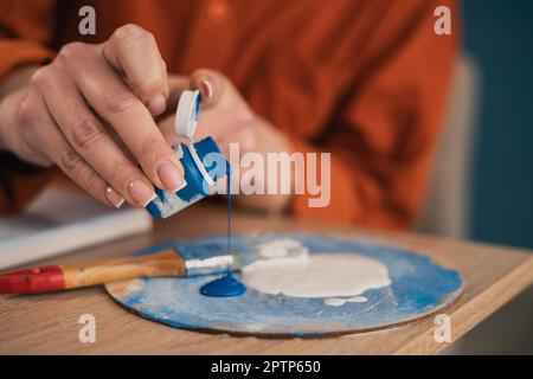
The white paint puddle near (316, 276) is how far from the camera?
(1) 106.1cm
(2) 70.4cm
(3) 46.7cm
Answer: (2)
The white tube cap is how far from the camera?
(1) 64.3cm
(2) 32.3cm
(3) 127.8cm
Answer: (1)
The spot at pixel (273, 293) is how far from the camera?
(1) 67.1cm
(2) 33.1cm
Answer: (1)
